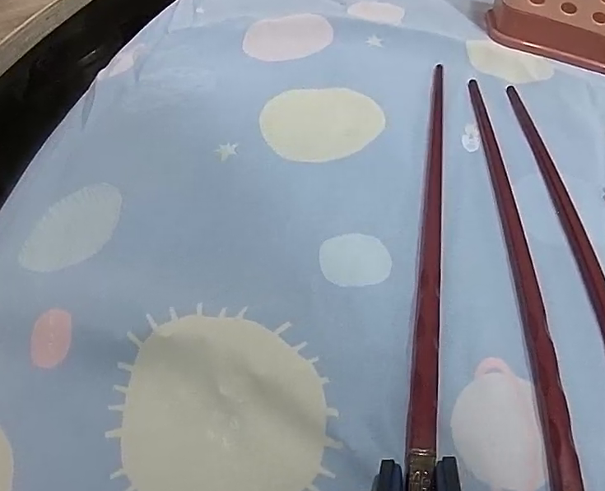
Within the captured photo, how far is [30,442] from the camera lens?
0.433 feet

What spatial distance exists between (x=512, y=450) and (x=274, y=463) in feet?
0.210

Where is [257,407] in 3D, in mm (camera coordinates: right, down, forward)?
(-13, 43, 133)

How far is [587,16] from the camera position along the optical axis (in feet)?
0.774

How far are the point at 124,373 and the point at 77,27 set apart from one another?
281 mm

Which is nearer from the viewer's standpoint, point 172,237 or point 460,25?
point 172,237

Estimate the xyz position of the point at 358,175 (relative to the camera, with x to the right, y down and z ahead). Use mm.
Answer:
(21, -27, 192)

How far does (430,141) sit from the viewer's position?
0.668ft

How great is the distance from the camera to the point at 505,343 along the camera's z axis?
0.460 feet

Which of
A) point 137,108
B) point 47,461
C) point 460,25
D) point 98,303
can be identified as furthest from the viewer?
point 460,25

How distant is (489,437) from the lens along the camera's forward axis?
0.398 ft

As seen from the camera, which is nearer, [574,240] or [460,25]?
[574,240]

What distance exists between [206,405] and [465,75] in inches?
7.86

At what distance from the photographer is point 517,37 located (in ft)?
0.862

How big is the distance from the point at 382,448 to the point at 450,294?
0.056 m

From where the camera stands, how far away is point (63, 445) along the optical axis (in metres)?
0.130

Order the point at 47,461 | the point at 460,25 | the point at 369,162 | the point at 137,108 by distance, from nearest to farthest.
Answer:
the point at 47,461
the point at 369,162
the point at 137,108
the point at 460,25

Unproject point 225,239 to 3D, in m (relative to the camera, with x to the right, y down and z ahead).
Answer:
(-0.027, -0.003, 0.175)

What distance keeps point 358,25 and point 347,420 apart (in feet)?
0.771

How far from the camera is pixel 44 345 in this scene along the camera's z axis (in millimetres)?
154

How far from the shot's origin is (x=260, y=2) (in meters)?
0.318

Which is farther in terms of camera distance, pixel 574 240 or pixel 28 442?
pixel 574 240

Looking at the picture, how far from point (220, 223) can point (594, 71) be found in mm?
228
